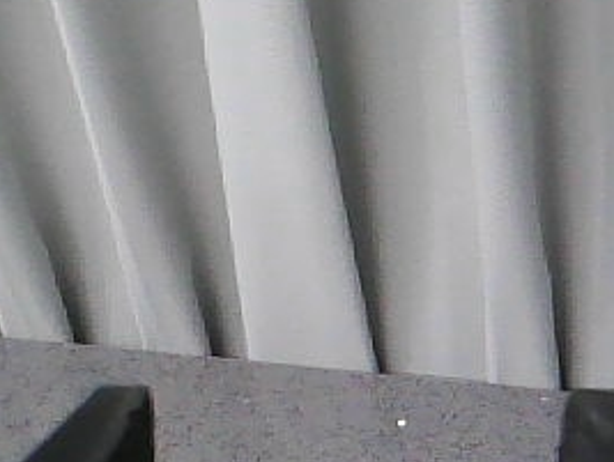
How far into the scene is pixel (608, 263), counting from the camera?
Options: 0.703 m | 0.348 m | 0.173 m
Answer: 0.703 m
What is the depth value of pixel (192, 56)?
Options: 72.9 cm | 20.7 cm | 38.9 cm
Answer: 72.9 cm
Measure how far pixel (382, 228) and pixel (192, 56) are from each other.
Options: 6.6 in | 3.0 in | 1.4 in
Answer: 6.6 in
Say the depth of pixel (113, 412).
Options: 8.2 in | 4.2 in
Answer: 4.2 in
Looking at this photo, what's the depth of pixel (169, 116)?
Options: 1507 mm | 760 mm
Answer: 760 mm
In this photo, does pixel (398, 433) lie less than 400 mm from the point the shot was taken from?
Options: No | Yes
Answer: No
